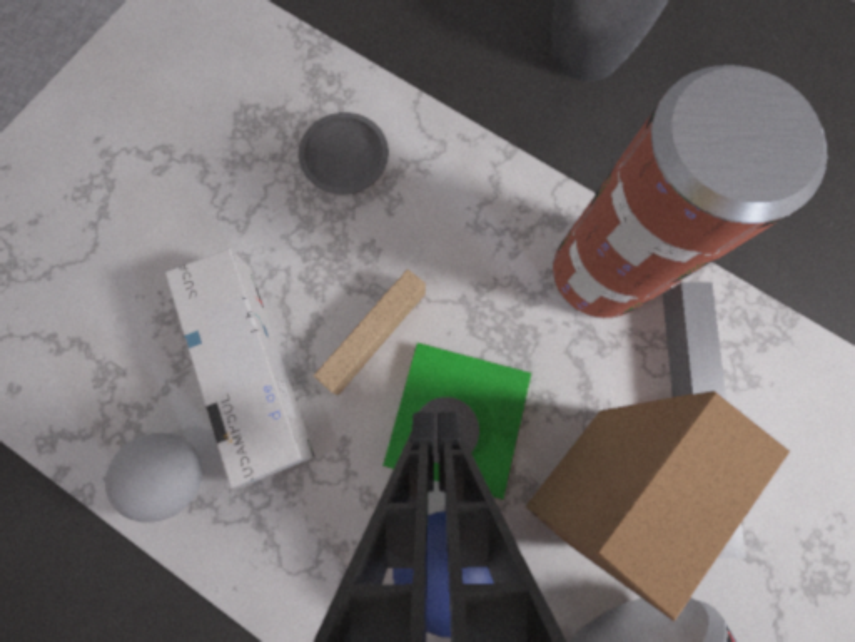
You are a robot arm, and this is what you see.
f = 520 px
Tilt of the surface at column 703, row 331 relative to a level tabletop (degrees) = 0 degrees
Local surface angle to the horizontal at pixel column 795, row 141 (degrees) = 0 degrees
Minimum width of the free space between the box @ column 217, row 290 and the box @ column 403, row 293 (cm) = 1.5 cm
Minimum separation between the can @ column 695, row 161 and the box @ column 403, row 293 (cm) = 6.9 cm
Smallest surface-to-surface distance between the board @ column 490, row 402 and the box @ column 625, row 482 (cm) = 1.2 cm
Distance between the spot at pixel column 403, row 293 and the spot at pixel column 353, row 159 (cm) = 9.2 cm
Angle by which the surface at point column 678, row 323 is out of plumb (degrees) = 2 degrees
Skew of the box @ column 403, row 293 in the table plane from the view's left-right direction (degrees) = 50 degrees
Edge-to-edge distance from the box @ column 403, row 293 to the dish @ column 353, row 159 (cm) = 5.6 cm
